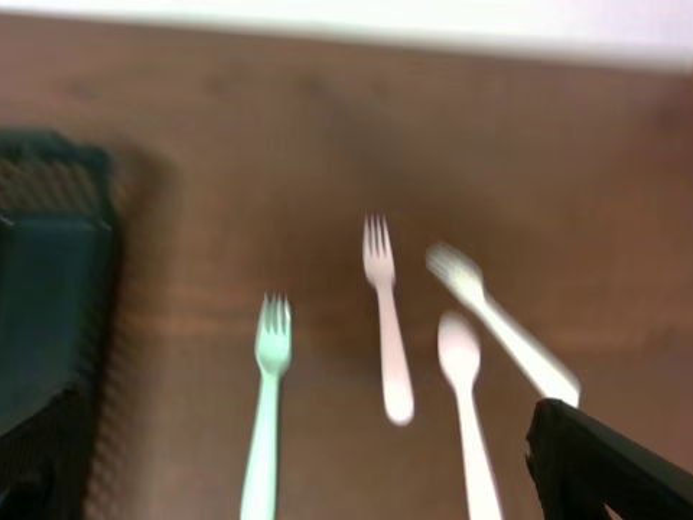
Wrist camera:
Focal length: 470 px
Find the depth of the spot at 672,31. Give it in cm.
53 centimeters
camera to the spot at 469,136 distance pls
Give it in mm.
469 millimeters
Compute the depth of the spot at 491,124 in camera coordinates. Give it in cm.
48 centimeters
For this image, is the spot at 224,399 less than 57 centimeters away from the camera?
yes
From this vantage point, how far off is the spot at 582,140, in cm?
49 centimeters
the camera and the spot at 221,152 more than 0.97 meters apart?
no
